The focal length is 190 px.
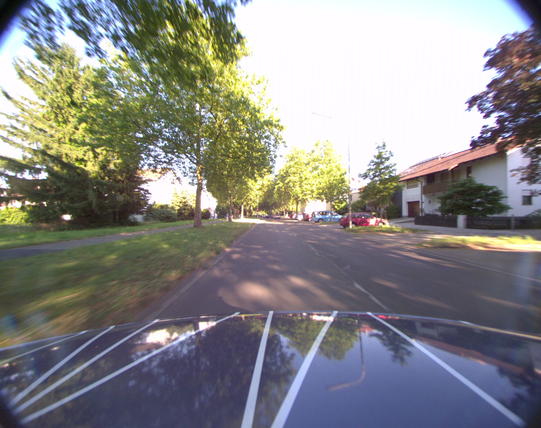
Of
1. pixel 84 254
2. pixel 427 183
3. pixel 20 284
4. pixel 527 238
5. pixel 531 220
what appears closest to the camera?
pixel 20 284

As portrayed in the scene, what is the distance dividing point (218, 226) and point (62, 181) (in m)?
14.7

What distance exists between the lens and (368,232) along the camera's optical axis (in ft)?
43.6

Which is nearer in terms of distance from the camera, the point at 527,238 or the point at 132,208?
the point at 527,238

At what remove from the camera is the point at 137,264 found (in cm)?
578

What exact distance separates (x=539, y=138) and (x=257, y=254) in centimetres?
1737

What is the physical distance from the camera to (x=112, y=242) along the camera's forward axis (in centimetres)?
1055

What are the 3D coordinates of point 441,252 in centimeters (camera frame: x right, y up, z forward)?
(636, -135, 710)

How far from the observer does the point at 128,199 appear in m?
21.8

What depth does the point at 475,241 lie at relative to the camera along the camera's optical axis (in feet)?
27.5

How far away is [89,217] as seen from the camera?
22466 mm

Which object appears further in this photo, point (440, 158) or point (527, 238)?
point (440, 158)

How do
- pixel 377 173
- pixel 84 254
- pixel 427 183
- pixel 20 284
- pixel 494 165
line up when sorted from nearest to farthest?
pixel 20 284 < pixel 84 254 < pixel 377 173 < pixel 494 165 < pixel 427 183

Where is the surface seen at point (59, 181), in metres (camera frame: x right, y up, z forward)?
(-19.52, 3.15, 17.50)

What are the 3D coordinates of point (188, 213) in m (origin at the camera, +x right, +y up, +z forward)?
(-21.66, 0.82, 49.64)

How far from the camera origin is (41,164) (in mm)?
19224

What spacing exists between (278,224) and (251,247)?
18.7m

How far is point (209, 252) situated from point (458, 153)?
31.3 m

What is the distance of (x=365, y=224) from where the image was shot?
1640 centimetres

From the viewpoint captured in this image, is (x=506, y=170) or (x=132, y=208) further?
(x=132, y=208)

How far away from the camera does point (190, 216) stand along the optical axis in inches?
1999

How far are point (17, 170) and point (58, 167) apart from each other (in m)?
2.95

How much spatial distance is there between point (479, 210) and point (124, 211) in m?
36.5
